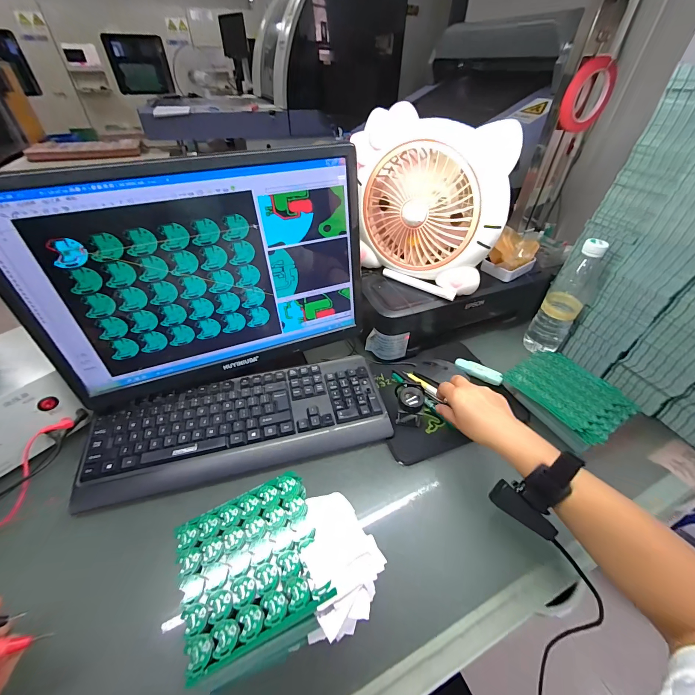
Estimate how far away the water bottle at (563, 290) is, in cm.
59.4
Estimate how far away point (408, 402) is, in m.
0.483
